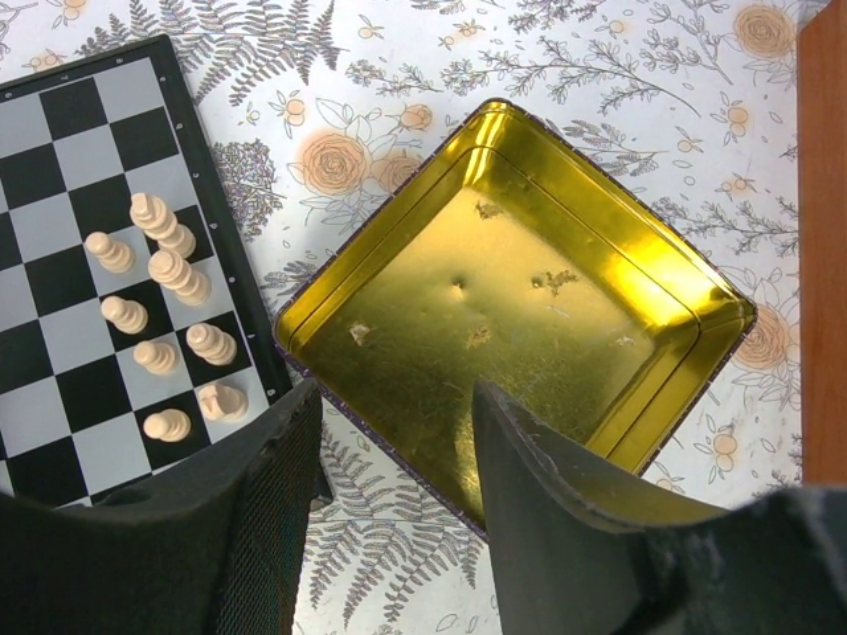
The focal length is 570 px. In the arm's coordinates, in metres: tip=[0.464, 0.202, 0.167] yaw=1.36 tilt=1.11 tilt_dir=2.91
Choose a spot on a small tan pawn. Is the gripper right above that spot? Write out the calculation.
Small tan pawn: pixel (167, 426)
Where the gripper would land: (390, 426)
Gap right in the image ≈ -0.103 m
Gap up in the image ≈ -0.003 m
Image right, in the arm's axes = (cos(yaw), sin(yaw)) = (cos(1.36), sin(1.36)) = (0.209, 0.978)
Image up, in the arm's axes = (-sin(yaw), cos(yaw)) = (-0.978, 0.209)
Move = gap right × image right + gap up × image up = -0.103 × (0.209, 0.978) + (-0.003) × (-0.978, 0.209) = (-0.019, -0.101) m
Target = tip + move = (0.464, 0.202) + (-0.019, -0.101) = (0.445, 0.101) m
Distance to move = √((-0.019)² + (-0.101)²) = 0.103 m
Lined up (within 0.02 m)? 0.103 ≥ 0.02, so no
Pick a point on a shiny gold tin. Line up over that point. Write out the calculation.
Shiny gold tin: pixel (514, 278)
Where the gripper would land: (390, 426)
Gap right in the image ≈ 0.069 m
Gap up in the image ≈ 0.081 m
Image right, in the arm's axes = (cos(yaw), sin(yaw)) = (cos(1.36), sin(1.36)) = (0.209, 0.978)
Image up, in the arm's axes = (-sin(yaw), cos(yaw)) = (-0.978, 0.209)
Move = gap right × image right + gap up × image up = 0.069 × (0.209, 0.978) + 0.081 × (-0.978, 0.209) = (-0.065, 0.084) m
Target = tip + move = (0.464, 0.202) + (-0.065, 0.084) = (0.399, 0.286) m
Distance to move = √((-0.065)² + 0.084²) = 0.106 m
Already lined up (within 0.02 m)? 0.106 ≥ 0.02, so no
